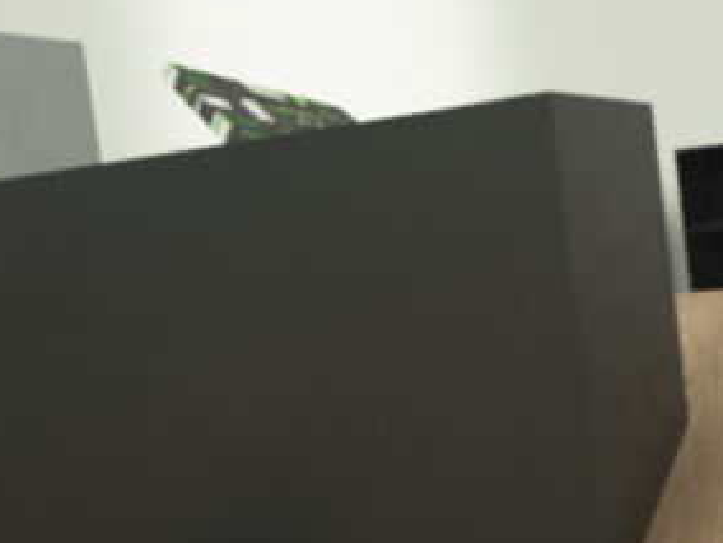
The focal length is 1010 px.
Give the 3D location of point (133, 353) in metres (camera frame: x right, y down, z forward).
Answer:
(-0.110, 0.039, 0.499)

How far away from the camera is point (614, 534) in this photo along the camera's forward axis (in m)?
0.43

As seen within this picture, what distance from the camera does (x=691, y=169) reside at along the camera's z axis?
98.96 inches

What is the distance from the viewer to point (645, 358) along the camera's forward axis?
21.53 inches

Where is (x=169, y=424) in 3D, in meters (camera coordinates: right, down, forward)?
(-0.093, 0.074, 0.496)

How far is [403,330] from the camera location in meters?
0.44

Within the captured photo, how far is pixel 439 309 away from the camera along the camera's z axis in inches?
16.95

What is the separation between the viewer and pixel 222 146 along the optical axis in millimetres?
463

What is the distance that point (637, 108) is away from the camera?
608mm

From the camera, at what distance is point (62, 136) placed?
1492mm

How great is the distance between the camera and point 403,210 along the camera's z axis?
0.43 meters
